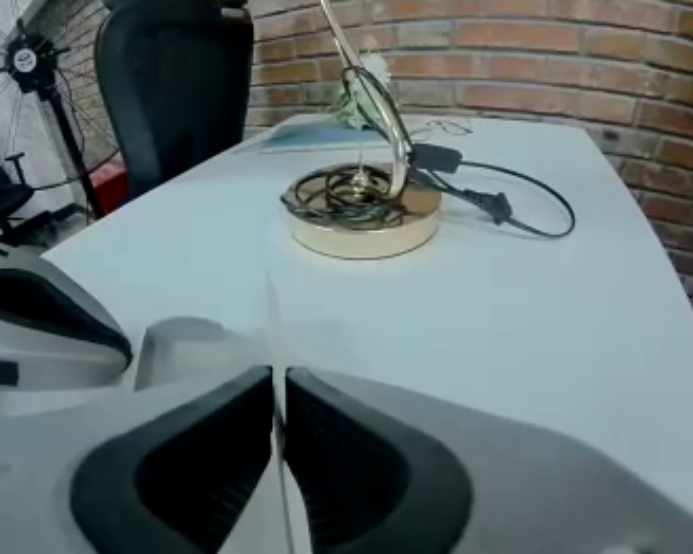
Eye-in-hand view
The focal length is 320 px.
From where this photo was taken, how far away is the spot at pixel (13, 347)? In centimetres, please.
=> approximately 11cm
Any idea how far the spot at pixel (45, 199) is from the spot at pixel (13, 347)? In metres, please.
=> approximately 2.76m
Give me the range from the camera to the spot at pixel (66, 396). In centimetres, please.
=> approximately 16cm
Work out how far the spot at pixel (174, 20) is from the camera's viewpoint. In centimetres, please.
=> approximately 31cm
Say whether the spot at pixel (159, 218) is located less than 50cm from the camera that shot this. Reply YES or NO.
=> YES
